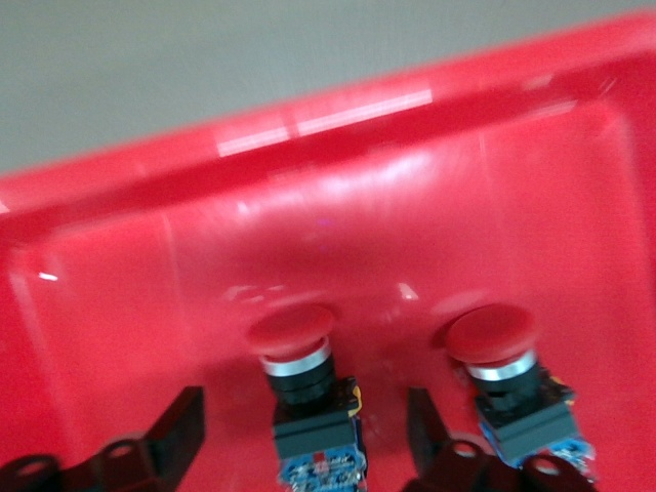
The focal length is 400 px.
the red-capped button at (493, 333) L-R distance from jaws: Right by 8 centimetres.
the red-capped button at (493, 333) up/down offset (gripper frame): Up by 3 centimetres.
